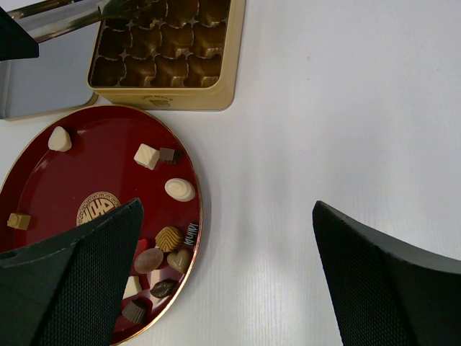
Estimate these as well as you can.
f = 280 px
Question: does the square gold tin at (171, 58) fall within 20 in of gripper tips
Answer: yes

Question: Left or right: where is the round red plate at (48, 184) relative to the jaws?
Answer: left

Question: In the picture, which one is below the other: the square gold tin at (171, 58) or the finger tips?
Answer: the finger tips

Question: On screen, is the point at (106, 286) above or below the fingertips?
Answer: below

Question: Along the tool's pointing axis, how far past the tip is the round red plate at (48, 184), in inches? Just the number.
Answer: 6.3

